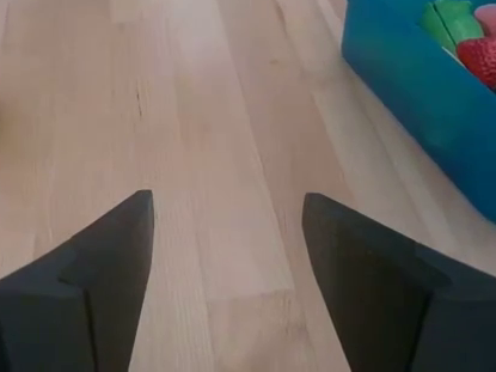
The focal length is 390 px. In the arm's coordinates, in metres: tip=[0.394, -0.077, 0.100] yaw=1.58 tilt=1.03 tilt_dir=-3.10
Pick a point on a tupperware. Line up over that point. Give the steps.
Tupperware: at (457, 109)
Where the gripper would land: (224, 326)
Offset right in the picture ≈ 0.131 m
Offset up in the picture ≈ 0.095 m
Picture right, in the arm's axes = (cos(yaw), sin(yaw)) = (cos(1.58), sin(1.58)) = (-0.009, 1.000)
Picture up, in the arm's axes = (-sin(yaw), cos(yaw)) = (-1.000, -0.009)
Move = offset right × picture right + offset up × picture up = 0.131 × (-0.009, 1.000) + 0.095 × (-1.000, -0.009) = (-0.096, 0.130) m
Target = tip + move = (0.394, -0.077) + (-0.096, 0.130) = (0.298, 0.053) m
Length of the move = √((-0.096)² + 0.130²) = 0.162 m
Lined up already (within 0.02 m)? 0.162 ≥ 0.02, so no
